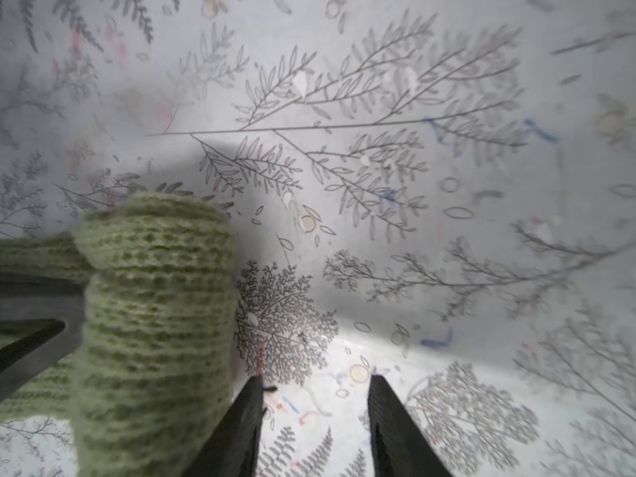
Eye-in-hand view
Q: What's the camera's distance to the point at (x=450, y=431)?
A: approx. 125 mm
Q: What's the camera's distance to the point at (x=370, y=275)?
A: approx. 122 mm
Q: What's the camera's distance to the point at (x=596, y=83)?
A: approx. 95 mm
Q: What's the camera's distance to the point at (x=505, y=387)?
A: approx. 117 mm
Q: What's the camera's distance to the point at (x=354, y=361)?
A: approx. 129 mm
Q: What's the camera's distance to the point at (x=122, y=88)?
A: approx. 134 mm
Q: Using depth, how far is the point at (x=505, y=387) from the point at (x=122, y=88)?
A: approx. 224 mm
